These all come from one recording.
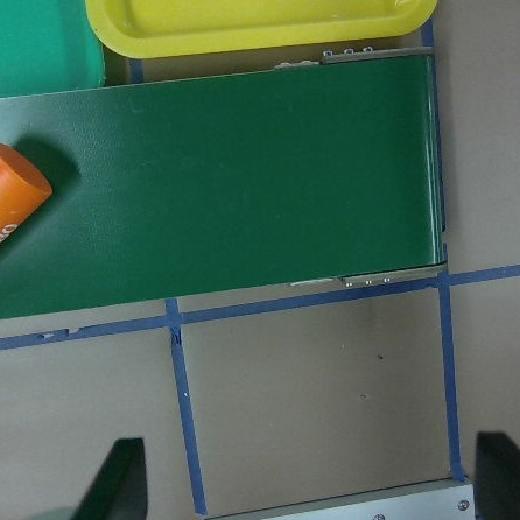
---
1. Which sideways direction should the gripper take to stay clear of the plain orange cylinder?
right
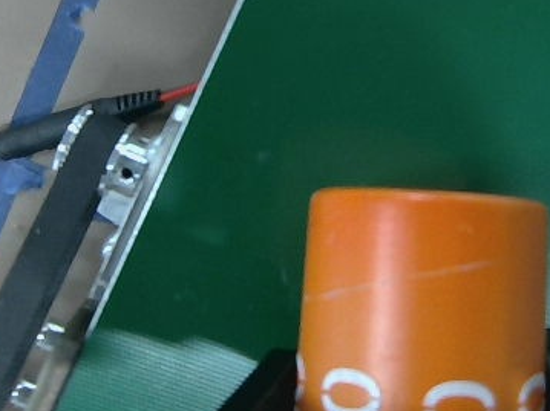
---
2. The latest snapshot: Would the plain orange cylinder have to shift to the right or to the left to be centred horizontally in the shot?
left
